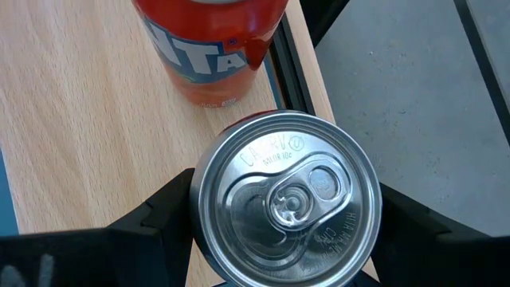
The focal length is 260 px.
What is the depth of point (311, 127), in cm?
8.1
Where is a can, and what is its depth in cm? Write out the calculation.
Pixel: (285, 199)
Edges: (190, 198), (381, 198)
Apparent size = 381 − 190 = 191 px
True size ≈ 5.9 cm
Depth = focal length × true size / apparent size = 260 × 5.9 / 191 = 8.0 cm
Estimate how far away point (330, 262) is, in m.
0.076
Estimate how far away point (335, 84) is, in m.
1.071
